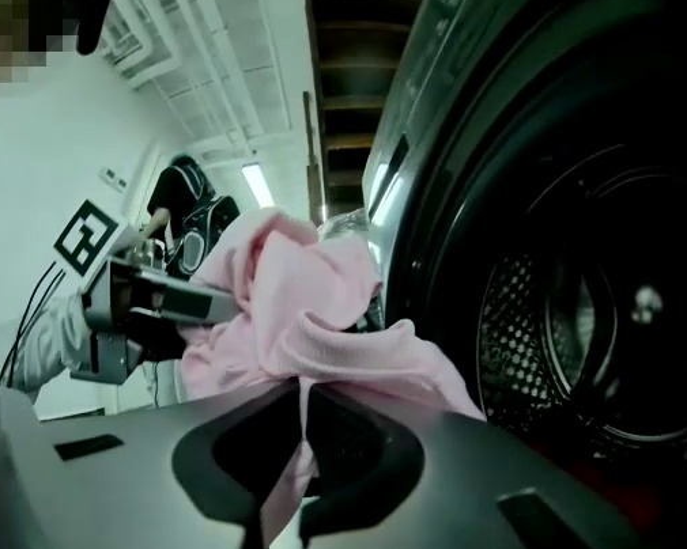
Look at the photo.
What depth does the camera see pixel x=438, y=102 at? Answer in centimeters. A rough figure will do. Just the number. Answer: 15
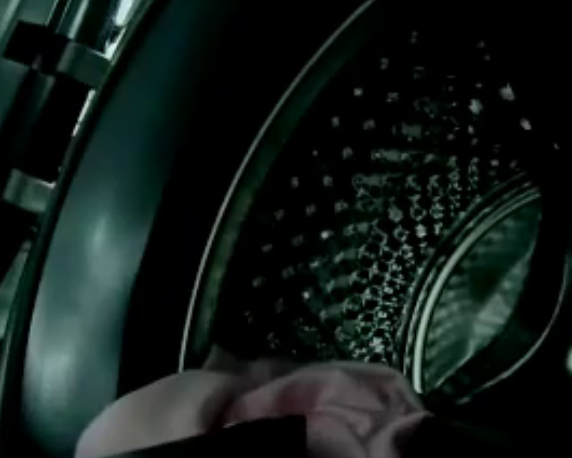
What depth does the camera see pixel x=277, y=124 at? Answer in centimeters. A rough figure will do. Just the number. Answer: 19
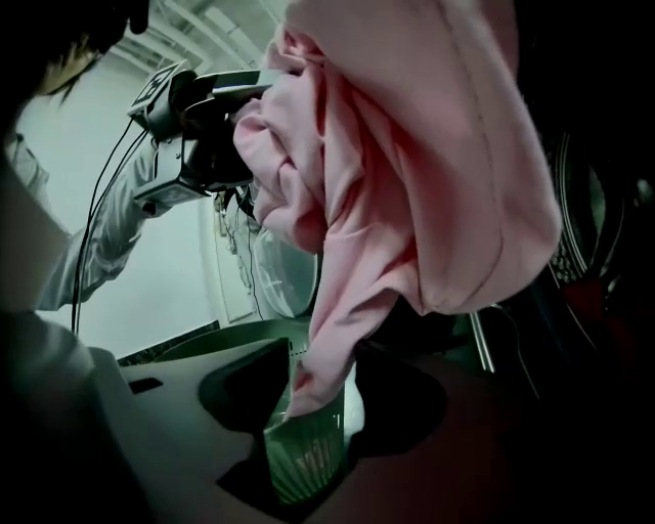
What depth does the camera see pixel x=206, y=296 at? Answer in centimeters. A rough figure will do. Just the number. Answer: 106
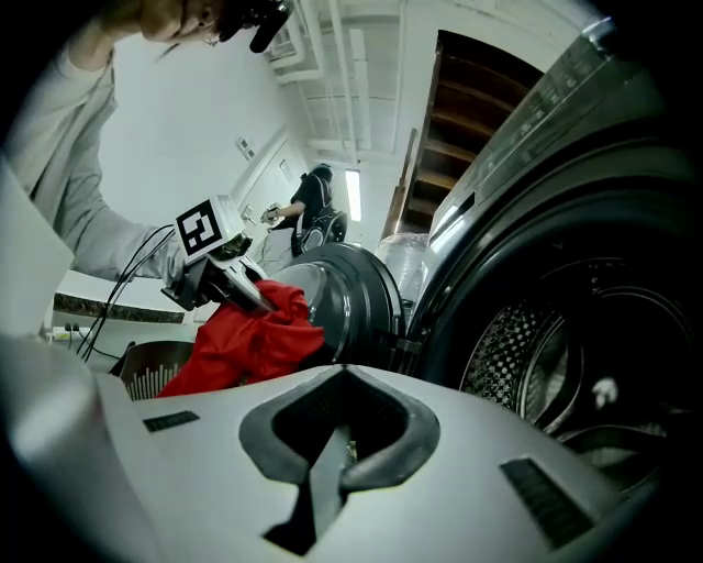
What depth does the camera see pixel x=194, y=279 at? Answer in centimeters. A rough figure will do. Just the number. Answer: 16
